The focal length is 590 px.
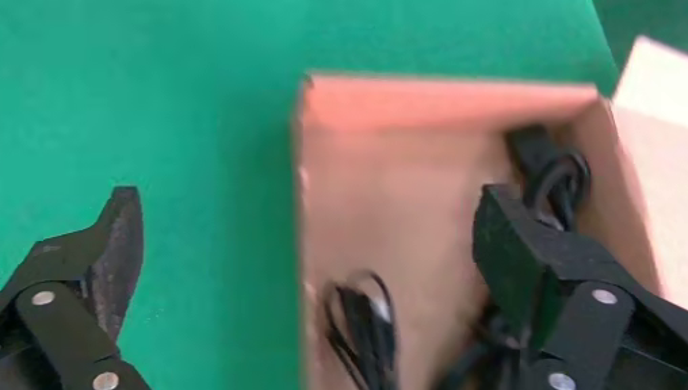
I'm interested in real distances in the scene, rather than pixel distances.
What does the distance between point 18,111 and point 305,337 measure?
0.210m

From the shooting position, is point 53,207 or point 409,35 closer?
point 53,207

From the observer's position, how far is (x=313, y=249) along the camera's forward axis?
33.4 centimetres

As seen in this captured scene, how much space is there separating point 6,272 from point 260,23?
0.221 metres

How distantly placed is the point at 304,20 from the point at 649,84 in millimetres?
220

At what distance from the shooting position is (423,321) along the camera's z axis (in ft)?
1.102

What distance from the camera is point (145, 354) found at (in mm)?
293

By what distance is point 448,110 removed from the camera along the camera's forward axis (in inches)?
14.48

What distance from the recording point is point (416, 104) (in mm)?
358

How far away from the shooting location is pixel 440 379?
0.320 metres

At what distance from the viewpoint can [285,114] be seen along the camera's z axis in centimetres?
36.8

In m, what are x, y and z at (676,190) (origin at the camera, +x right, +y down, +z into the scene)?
(0.192, -0.003, 0.366)

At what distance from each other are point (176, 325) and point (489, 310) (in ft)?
0.551

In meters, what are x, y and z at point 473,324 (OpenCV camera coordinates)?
(0.069, 0.070, 0.332)

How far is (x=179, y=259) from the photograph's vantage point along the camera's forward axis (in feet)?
1.036

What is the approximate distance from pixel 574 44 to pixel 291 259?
10.74 inches

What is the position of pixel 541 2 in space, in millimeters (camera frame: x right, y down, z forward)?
(146, -145, 459)

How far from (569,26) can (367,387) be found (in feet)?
1.020

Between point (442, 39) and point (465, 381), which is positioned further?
point (442, 39)

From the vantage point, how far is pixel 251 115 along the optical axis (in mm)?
362
